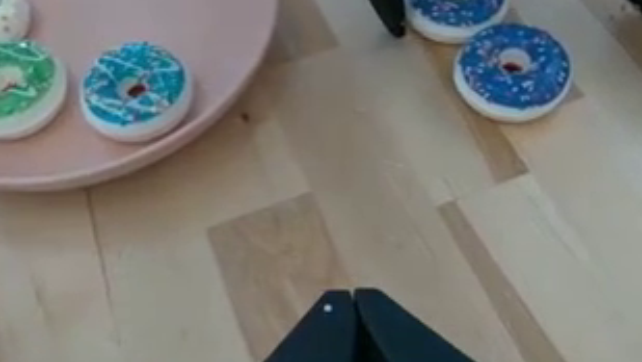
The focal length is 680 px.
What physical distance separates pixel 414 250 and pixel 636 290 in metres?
0.082

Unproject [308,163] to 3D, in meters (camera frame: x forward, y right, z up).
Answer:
(0.290, -0.006, 0.007)

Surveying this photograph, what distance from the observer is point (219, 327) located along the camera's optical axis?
0.815ft

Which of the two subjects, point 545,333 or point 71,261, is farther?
point 71,261

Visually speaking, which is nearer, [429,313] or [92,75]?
[429,313]

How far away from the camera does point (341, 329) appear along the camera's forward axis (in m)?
0.088

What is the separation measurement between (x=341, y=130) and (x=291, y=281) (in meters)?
0.077

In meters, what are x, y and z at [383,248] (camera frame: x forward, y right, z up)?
(0.265, 0.024, -0.027)

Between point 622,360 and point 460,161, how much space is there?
9.9 centimetres

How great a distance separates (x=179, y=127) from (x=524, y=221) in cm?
15.0

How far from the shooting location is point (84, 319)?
0.252 metres

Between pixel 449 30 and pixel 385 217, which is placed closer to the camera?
pixel 385 217

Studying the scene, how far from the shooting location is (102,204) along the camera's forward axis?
282mm

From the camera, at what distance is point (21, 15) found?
1.071ft

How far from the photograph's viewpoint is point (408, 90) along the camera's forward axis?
0.311 meters

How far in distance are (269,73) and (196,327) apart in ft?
0.425

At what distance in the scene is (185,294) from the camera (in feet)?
0.841

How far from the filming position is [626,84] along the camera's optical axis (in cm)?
30.8

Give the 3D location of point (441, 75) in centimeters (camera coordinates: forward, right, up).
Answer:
(31.6, 5.5, 4.8)

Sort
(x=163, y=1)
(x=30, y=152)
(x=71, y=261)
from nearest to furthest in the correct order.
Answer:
(x=71, y=261)
(x=30, y=152)
(x=163, y=1)

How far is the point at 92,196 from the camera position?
285 mm

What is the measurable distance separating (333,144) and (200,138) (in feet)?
0.195

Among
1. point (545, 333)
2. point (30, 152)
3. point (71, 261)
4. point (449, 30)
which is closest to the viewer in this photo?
point (545, 333)
